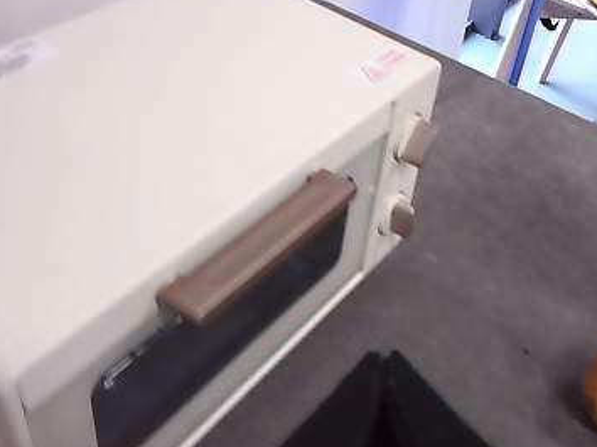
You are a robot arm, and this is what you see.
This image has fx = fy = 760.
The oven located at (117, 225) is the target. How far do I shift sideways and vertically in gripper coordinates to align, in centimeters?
Left by 13.1 cm / down by 6.1 cm.

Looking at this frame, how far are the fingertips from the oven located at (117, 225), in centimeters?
Approximately 28.6 cm.

